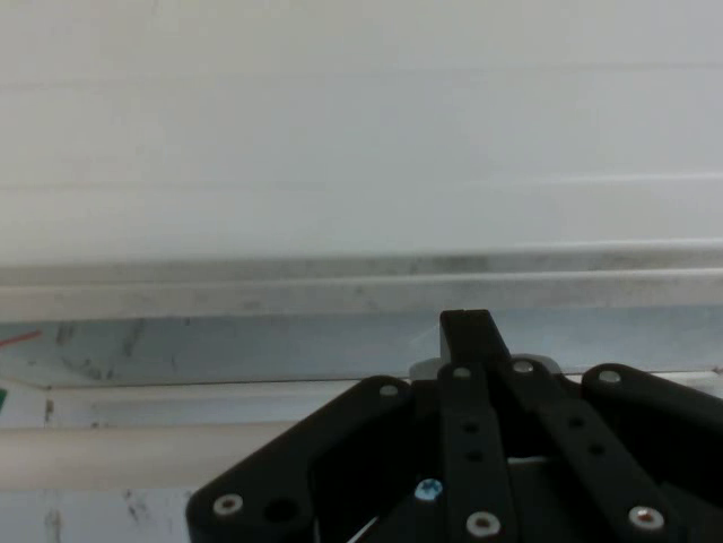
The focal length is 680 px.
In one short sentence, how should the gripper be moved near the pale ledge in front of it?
Move it slowly so its tip doesn't knock or scrape the ledge.
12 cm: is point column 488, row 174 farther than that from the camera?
Yep
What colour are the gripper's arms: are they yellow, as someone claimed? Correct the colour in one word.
Black
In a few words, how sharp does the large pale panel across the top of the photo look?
Soft and slightly blurry
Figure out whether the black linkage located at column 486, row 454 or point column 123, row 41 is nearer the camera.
The black linkage located at column 486, row 454
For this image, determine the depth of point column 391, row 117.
Roughly 16.7 cm
